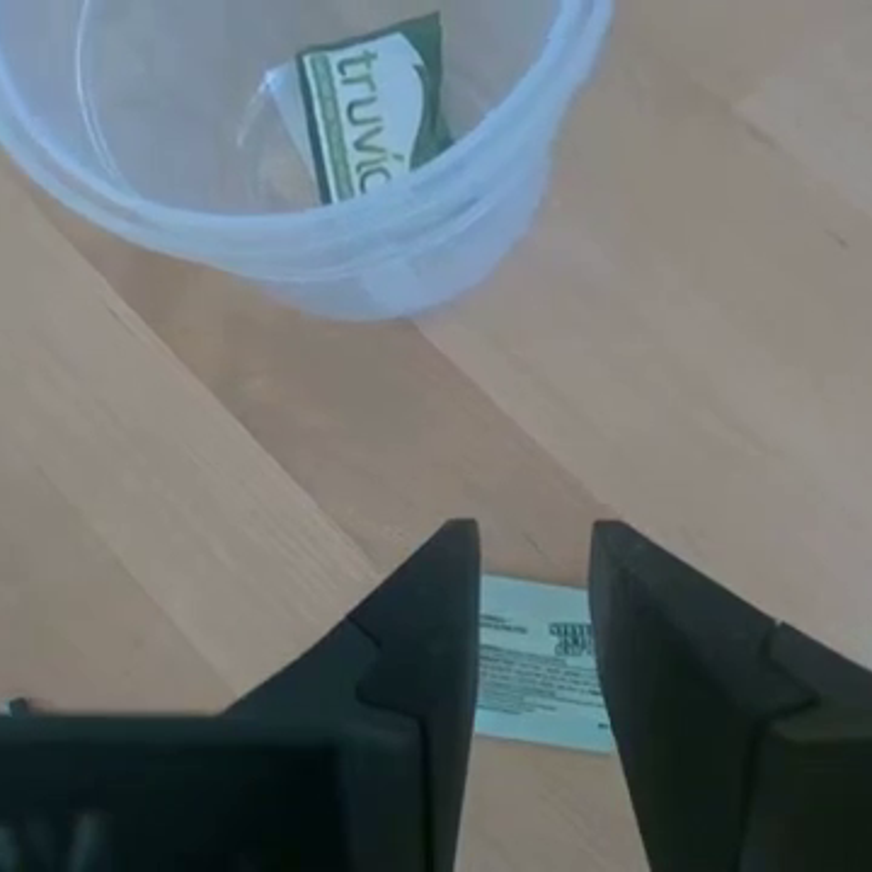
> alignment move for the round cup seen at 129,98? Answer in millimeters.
76 left; 64 up
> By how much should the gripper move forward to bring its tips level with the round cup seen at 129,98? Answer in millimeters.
78
